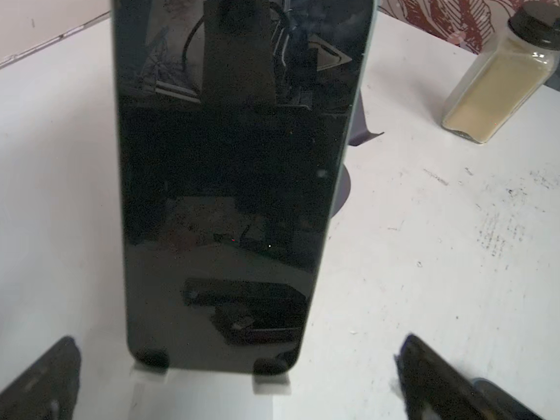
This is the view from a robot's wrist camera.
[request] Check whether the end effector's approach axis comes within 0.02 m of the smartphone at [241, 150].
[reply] no
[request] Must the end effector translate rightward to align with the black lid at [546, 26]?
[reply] yes
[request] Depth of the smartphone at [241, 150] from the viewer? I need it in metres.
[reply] about 0.104 m
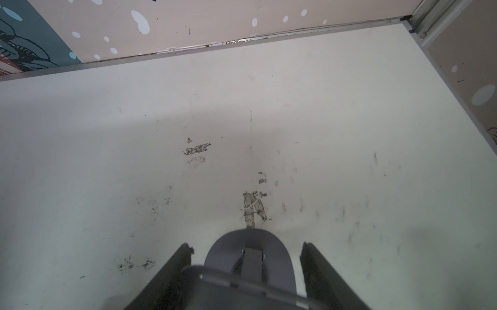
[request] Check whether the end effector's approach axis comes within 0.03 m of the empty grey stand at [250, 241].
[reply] no
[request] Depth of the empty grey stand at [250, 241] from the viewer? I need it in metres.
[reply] about 0.166 m
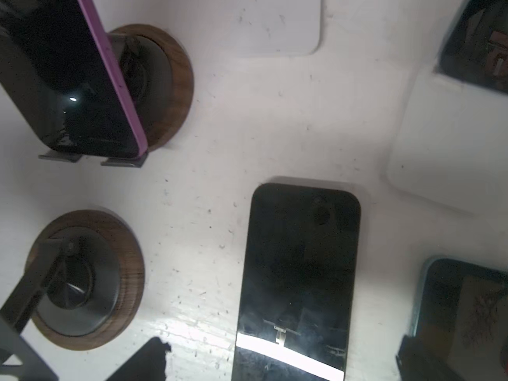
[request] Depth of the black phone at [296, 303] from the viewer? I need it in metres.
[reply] about 0.170 m
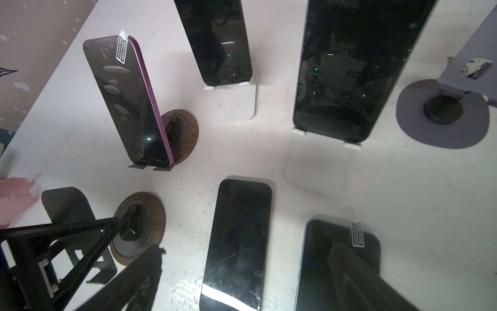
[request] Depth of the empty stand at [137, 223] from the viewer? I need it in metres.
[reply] about 0.246 m
